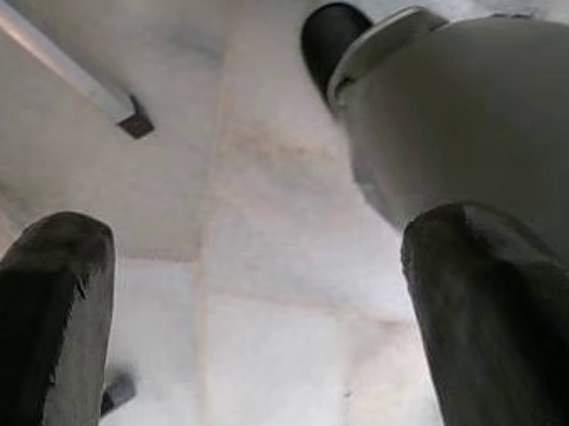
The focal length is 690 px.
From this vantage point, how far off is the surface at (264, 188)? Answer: 63.6 cm
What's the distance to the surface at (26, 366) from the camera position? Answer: 6.1 cm
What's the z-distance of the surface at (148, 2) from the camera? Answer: 59.3 cm
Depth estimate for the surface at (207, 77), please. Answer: 61.0 cm
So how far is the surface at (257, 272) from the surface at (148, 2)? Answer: 26.9 cm
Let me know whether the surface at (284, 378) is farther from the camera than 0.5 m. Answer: Yep
